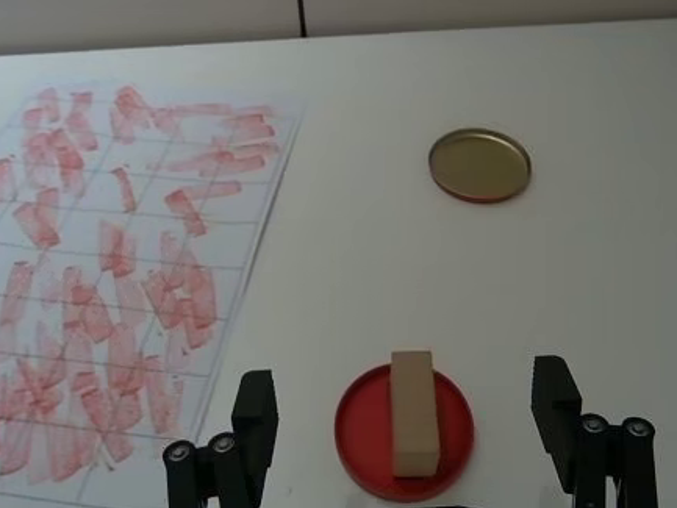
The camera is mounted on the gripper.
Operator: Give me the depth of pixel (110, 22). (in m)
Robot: 0.469 metres
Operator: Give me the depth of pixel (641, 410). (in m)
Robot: 0.280 metres
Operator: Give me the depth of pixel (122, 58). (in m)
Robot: 0.468 metres
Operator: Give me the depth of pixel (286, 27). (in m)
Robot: 0.480 metres
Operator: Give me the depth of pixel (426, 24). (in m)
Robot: 0.483 metres
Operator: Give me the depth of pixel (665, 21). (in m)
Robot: 0.474 metres
